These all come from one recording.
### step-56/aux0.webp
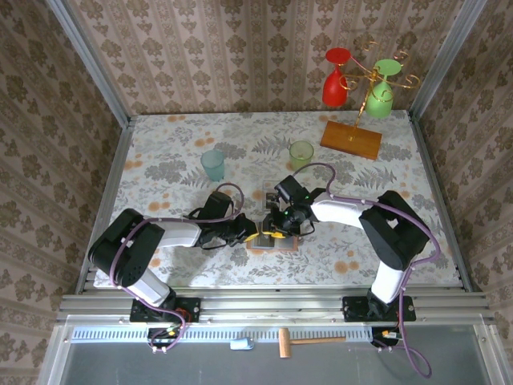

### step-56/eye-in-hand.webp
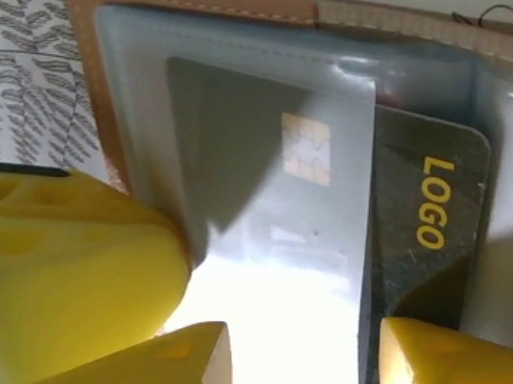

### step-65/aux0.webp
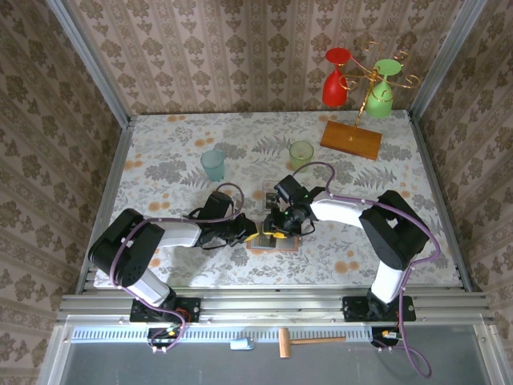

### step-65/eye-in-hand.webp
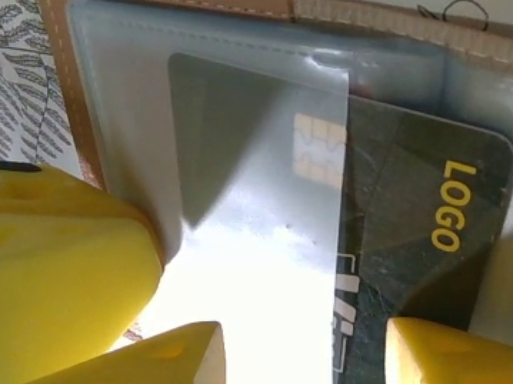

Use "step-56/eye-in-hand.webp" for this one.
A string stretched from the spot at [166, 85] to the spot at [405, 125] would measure 2 inches.
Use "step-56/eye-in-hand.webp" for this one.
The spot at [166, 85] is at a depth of 4 inches.
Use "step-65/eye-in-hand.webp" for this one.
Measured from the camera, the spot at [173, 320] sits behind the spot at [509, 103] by 3 inches.
